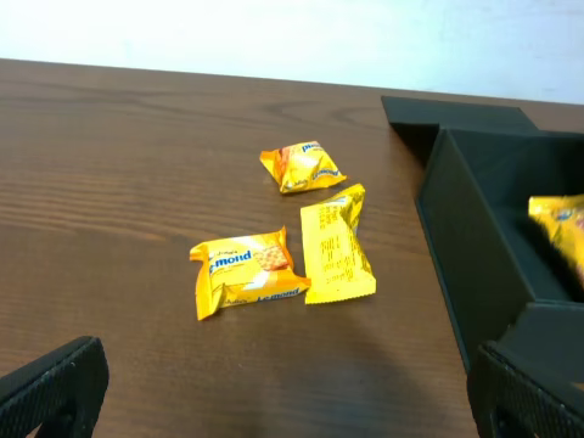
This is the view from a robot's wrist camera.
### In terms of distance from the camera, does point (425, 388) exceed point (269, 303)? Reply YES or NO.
NO

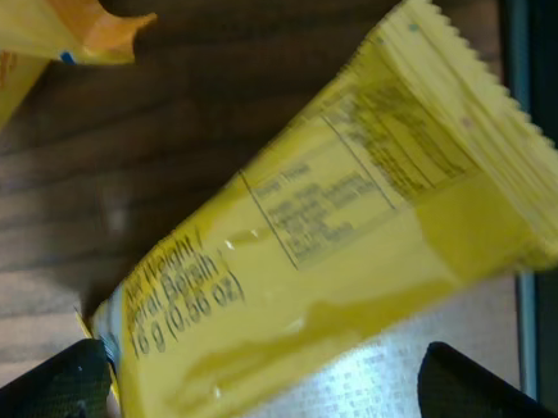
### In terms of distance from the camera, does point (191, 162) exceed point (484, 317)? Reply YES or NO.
NO

